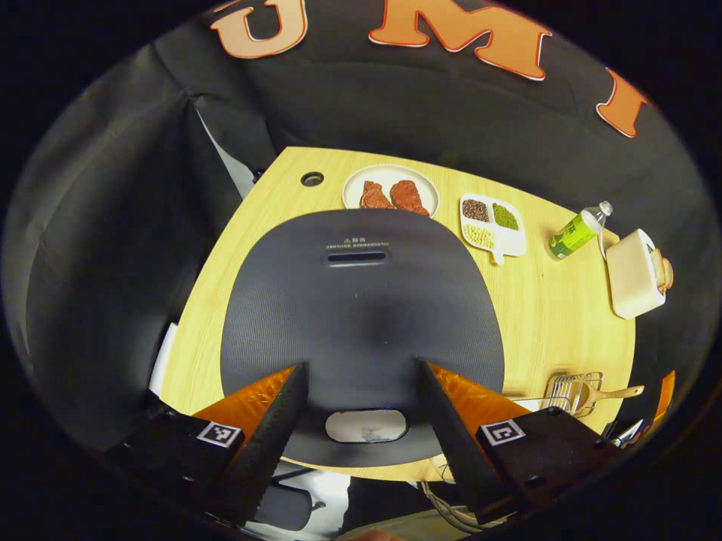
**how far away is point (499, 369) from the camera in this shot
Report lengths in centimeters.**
~15.5 cm

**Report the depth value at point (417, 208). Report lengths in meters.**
~0.485 m

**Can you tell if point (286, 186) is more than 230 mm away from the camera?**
yes

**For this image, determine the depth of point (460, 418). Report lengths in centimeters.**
~8.4 cm

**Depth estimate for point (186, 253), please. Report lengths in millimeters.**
~857 mm

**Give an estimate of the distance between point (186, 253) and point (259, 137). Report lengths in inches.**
~25.6 in

